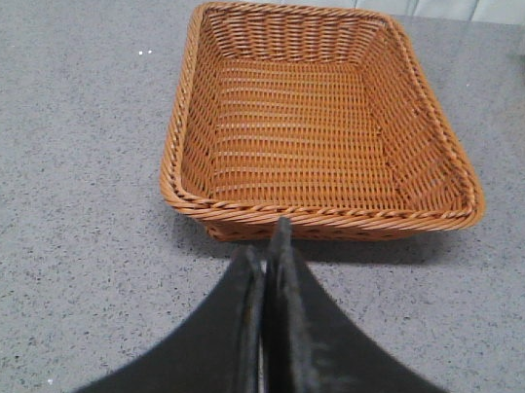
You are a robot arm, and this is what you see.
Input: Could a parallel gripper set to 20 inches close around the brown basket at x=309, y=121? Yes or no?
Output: yes
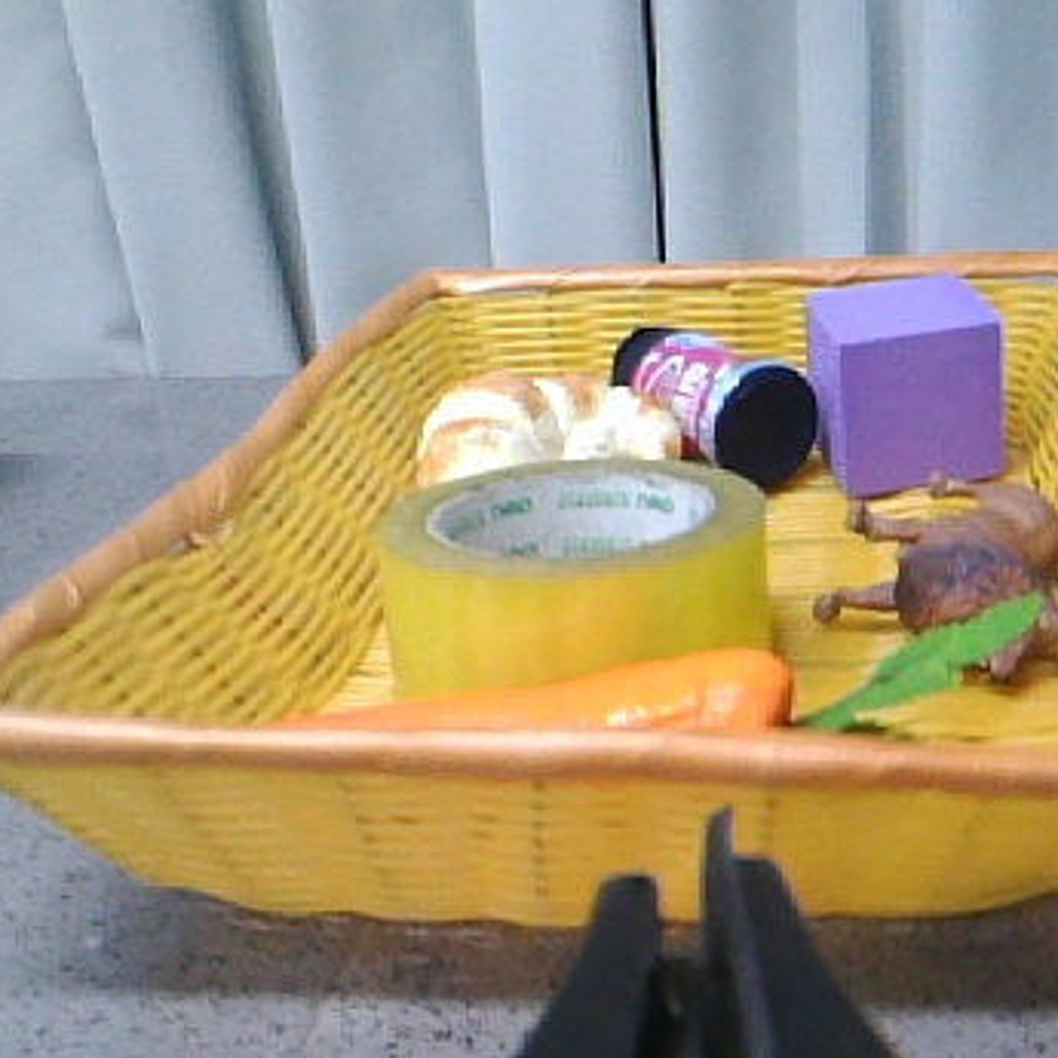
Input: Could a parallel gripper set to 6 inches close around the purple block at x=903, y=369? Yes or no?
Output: yes
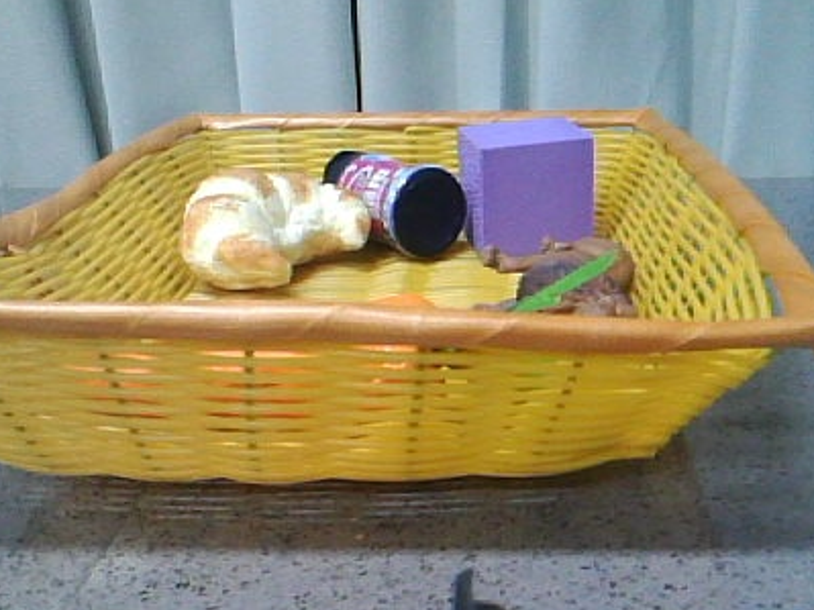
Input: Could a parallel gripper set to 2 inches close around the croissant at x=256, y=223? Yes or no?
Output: no
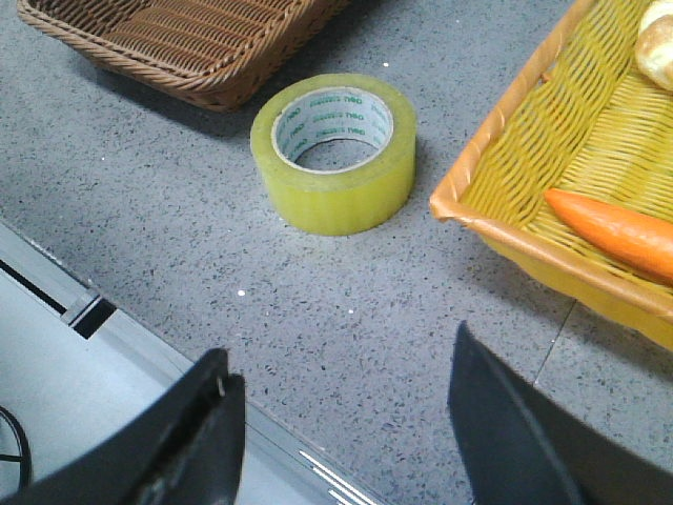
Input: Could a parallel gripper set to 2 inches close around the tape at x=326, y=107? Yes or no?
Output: no
